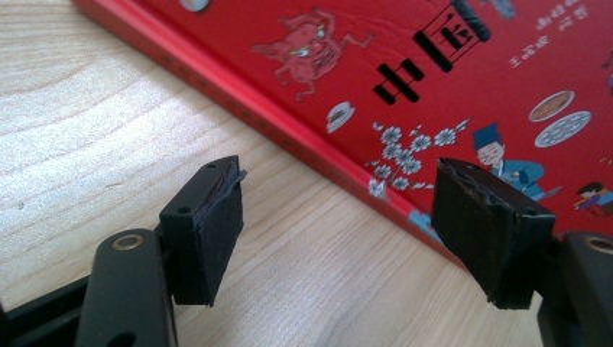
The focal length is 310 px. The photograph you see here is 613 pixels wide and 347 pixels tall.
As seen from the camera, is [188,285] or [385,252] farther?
[385,252]

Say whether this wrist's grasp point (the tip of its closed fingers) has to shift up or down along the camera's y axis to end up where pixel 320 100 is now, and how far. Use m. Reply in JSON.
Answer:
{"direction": "up", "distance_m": 0.030}

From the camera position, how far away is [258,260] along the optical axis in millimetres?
106

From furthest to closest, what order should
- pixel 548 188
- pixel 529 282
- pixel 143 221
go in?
pixel 548 188 > pixel 143 221 > pixel 529 282

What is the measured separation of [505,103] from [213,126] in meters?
0.095

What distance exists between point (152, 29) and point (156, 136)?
3.3 cm

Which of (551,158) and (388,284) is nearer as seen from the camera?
(551,158)

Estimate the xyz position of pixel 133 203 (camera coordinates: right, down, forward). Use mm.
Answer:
(-49, 9, 89)

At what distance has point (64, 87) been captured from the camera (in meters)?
0.086

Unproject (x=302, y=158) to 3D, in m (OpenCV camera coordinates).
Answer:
(-0.001, -0.006, 0.123)

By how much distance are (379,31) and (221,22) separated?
4.5 cm

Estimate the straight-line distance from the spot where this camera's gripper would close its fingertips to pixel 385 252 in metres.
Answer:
0.046

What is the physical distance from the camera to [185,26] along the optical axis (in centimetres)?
9.6

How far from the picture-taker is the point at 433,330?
0.476 ft

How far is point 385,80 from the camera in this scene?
0.317ft

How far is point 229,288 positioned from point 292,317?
2.6cm

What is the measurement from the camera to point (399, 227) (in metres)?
0.148

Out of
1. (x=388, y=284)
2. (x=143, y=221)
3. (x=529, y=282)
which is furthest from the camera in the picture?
(x=388, y=284)

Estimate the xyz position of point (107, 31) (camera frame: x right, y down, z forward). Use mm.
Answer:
(-61, -44, 96)

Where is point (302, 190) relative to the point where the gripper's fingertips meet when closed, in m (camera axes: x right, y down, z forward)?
(-0.012, 0.000, 0.010)

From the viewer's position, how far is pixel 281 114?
10.3cm

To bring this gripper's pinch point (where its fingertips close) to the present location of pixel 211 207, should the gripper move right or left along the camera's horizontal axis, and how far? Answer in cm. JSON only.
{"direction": "left", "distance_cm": 3.2}

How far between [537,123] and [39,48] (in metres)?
0.149

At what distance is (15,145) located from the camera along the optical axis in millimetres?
78

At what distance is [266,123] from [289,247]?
4.5 cm

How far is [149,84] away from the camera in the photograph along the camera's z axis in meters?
0.099

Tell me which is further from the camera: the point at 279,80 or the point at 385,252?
the point at 385,252
